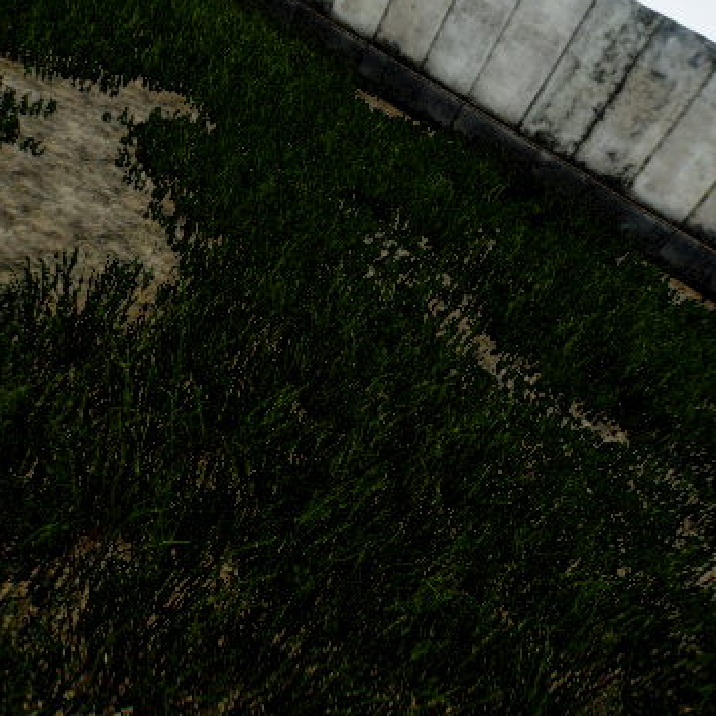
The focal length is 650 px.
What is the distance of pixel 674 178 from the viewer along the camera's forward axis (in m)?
12.1

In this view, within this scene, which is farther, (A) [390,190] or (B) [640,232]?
(B) [640,232]

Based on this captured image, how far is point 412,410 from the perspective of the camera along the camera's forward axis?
473 cm

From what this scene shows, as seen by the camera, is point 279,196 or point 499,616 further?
point 279,196

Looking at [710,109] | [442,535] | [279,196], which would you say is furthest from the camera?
[710,109]

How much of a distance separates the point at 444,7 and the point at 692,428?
9735 millimetres

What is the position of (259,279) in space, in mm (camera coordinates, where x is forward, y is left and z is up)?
(5376, 838, 681)

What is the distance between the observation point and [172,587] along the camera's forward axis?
3031 millimetres

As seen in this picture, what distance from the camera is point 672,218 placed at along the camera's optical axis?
1242cm

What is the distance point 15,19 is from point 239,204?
4.19 meters

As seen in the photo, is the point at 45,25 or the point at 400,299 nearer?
the point at 400,299

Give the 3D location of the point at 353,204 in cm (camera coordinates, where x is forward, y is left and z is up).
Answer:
(794, 6, 194)

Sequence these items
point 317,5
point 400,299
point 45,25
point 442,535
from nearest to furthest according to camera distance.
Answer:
point 442,535, point 400,299, point 45,25, point 317,5

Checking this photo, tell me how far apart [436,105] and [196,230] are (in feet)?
29.6

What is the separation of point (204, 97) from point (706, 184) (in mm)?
9320

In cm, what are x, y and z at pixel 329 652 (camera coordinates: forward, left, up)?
(293, 13, -128)

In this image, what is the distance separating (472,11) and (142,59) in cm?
732

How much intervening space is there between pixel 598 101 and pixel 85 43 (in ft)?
30.1

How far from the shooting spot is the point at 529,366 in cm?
695

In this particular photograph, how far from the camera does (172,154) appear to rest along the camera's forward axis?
21.2 feet

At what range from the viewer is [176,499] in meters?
3.27

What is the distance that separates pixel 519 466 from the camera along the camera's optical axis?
502 centimetres

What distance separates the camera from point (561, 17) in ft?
38.8
